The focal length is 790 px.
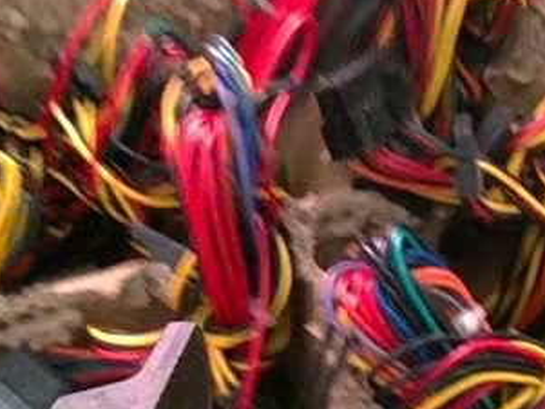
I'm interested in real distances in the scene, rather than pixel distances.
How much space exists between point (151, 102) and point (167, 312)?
6.1cm

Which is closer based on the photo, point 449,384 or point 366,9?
point 449,384

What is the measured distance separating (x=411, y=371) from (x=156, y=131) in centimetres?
10.8

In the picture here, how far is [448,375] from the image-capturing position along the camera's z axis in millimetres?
173

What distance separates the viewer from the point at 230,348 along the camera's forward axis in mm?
205

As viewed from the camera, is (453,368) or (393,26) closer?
(453,368)

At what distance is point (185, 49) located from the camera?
24.7 cm

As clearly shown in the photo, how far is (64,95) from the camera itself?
24.3 cm

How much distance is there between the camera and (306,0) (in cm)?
23.7

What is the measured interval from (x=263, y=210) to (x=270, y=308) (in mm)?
27

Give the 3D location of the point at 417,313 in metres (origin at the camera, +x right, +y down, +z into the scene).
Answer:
(0.035, 0.026, 0.186)

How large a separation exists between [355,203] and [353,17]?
61 millimetres

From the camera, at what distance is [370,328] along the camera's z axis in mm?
187

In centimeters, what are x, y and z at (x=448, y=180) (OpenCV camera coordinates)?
(4.8, -0.7, 21.3)

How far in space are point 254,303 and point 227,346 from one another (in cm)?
1.5

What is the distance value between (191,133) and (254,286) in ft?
0.14

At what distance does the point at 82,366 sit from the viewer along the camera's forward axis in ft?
0.74

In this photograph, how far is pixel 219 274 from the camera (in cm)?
19.4

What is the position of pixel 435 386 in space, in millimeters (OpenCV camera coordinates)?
(37, 41, 173)

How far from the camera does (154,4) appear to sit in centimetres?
26.7

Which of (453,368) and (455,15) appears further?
(455,15)
